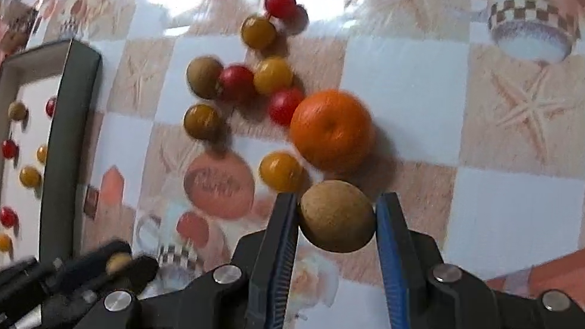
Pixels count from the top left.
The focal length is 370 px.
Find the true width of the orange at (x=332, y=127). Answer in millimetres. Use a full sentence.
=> The width across the orange at (x=332, y=127) works out to 38 mm.
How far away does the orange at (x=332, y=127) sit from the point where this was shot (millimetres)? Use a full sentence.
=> The orange at (x=332, y=127) has a depth from the camera of 159 mm.
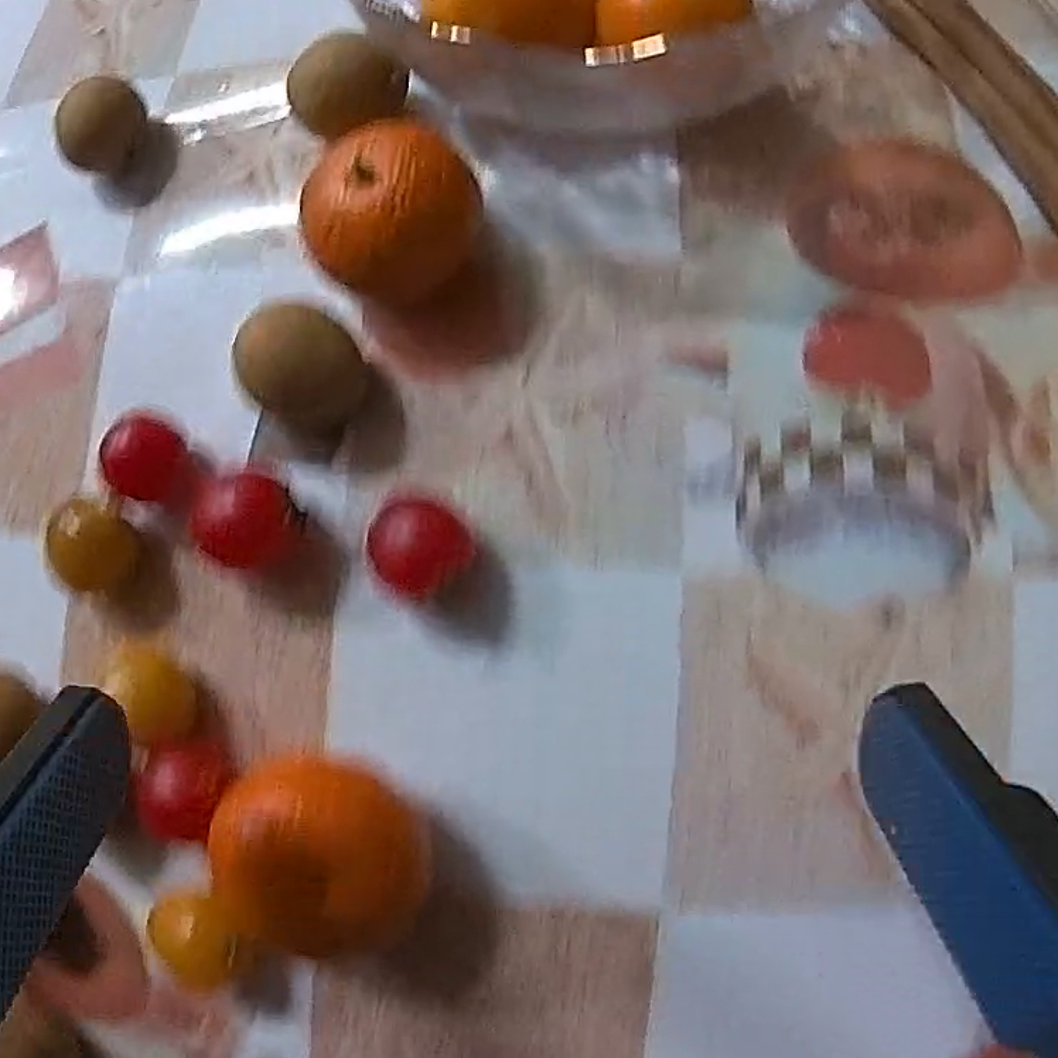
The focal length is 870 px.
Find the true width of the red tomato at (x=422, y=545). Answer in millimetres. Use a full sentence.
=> The width across the red tomato at (x=422, y=545) works out to 18 mm.
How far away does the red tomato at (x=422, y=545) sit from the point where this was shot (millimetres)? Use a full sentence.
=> The red tomato at (x=422, y=545) has a depth from the camera of 152 mm.
